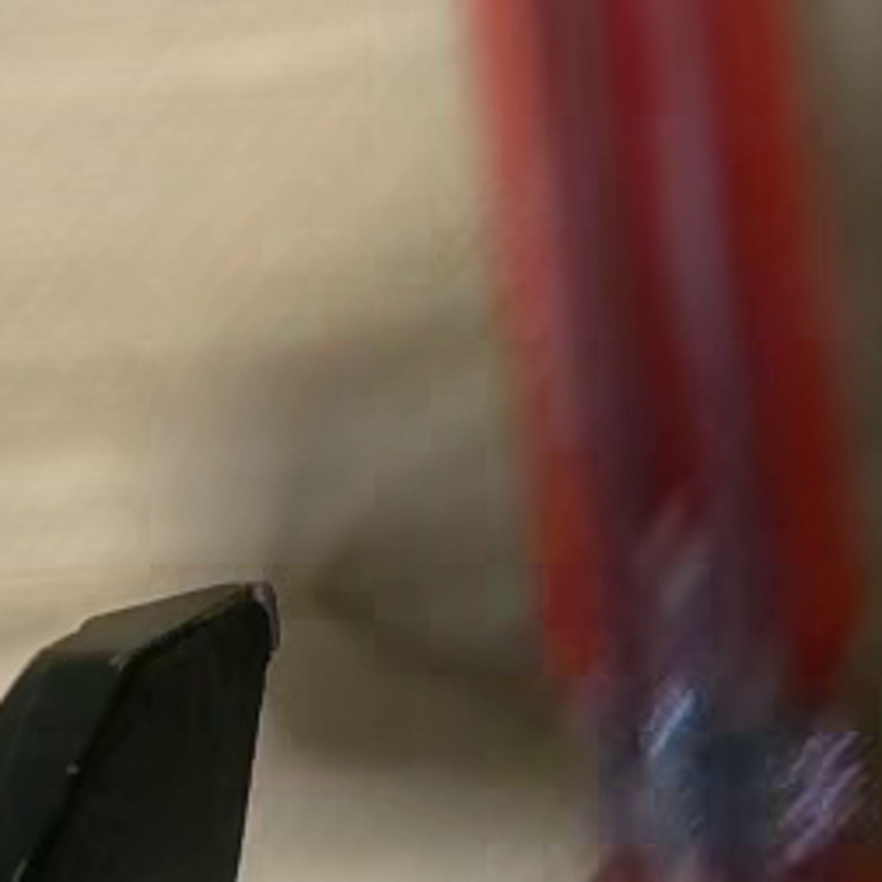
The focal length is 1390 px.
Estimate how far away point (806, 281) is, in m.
0.09
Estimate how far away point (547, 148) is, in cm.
9.1
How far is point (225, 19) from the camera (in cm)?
11.3
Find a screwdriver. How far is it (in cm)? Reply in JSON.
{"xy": [670, 369], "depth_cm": 9.0}
